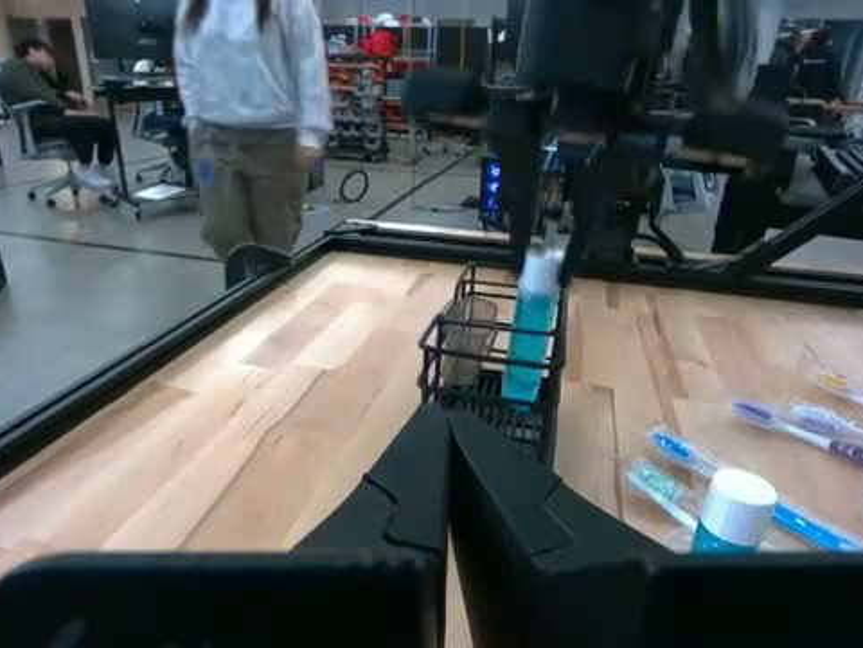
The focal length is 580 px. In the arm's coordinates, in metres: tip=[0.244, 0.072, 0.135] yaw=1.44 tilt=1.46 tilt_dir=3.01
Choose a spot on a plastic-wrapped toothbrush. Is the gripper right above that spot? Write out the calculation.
Plastic-wrapped toothbrush: pixel (808, 528)
Where the gripper would land: below the picture
Gap right in the picture ≈ 0.249 m
Gap up in the picture ≈ 0.174 m
Picture right, in the arm's axes = (cos(yaw), sin(yaw)) = (cos(1.44), sin(1.44)) = (0.130, 0.991)
Picture up, in the arm's axes = (-sin(yaw), cos(yaw)) = (-0.991, 0.130)
Move = gap right · picture right + gap up · picture up = 0.249 · (0.130, 0.991) + 0.174 · (-0.991, 0.130) = (-0.140, 0.269) m
New position = tip + move = (0.244, 0.072) + (-0.140, 0.269) = (0.104, 0.341) m
Distance to move = √((-0.140)² + 0.269²) = 0.303 m
Lined up (within 0.02 m)? 0.303 ≥ 0.02, so no
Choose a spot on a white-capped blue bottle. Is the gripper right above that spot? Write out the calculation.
White-capped blue bottle: pixel (536, 303)
Where the gripper would land: below the picture
Gap right in the picture ≈ 0.078 m
Gap up in the picture ≈ 0.229 m
Picture right, in the arm's axes = (cos(yaw), sin(yaw)) = (cos(1.44), sin(1.44)) = (0.130, 0.991)
Picture up, in the arm's axes = (-sin(yaw), cos(yaw)) = (-0.991, 0.130)
Move = gap right · picture right + gap up · picture up = 0.078 · (0.130, 0.991) + 0.229 · (-0.991, 0.130) = (-0.217, 0.107) m
New position = tip + move = (0.244, 0.072) + (-0.217, 0.107) = (0.027, 0.179) m
Distance to move = √((-0.217)² + 0.107²) = 0.242 m
Lined up (within 0.02 m)? 0.242 ≥ 0.02, so no
